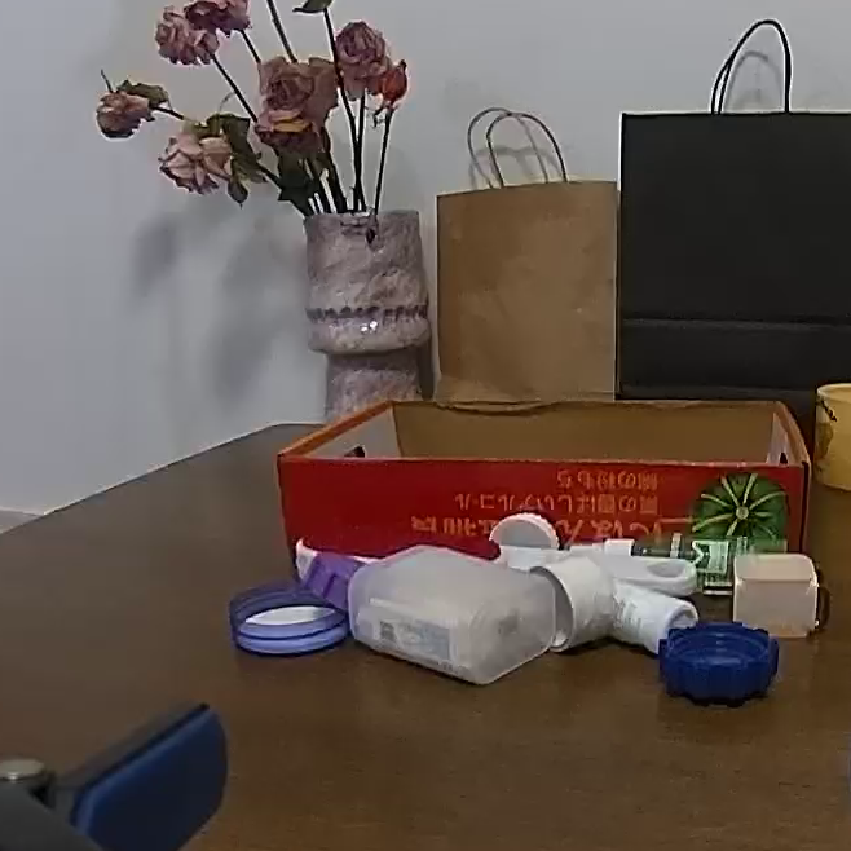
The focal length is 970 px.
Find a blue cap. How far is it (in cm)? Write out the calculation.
Position in the image: (719, 662)
Endpoints: (657, 664), (779, 664)
Size in the image = 779 − 657 = 122 px
Real size ≈ 5.5 cm
Distance = focal length × real size / size in the image = 970 × 5.5 / 122 = 43.7 cm
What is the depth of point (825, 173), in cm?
82.9
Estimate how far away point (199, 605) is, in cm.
54.8
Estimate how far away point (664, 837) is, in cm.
32.1
